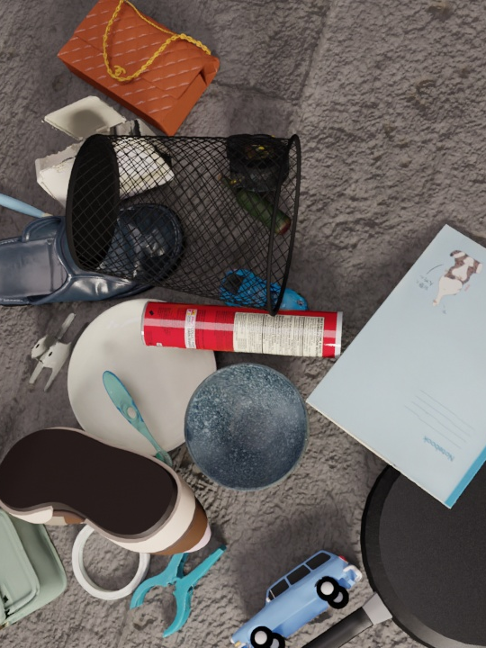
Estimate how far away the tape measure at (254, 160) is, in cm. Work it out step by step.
Edges: (228, 164), (289, 163)
Real size across the line of sight ≈ 7.0 cm
Apparent size = √((289 − 228)² + (164 − 163)²) = 61 px
Focal length ≈ 830 px
Depth = focal length × real size ÷ apparent size = 830 × 7.0 ÷ 61 = 95.2 cm
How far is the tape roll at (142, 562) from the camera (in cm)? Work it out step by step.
Edges: (72, 546), (143, 580)
Real size across the line of sight ≈ 9.0 cm
Apparent size = √((143 − 72)² + (580 − 546)²) = 79 px
Depth = focal length × real size ÷ apparent size = 830 × 9.0 ÷ 79 = 94.6 cm
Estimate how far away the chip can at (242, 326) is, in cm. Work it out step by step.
Edges: (141, 324), (341, 337)
Real size across the line of sight ≈ 21.9 cm
Apparent size = √((341 − 141)² + (337 − 324)²) = 200 px
Depth = focal length × real size ÷ apparent size = 830 × 21.9 ÷ 200 = 90.9 cm
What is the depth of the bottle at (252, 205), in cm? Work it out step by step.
Edges: (220, 179), (289, 229)
Real size across the line of sight ≈ 9.9 cm
Apparent size = √((289 − 220)² + (229 − 179)²) = 85 px
Depth = focal length × real size ÷ apparent size = 830 × 9.9 ÷ 85 = 96.7 cm
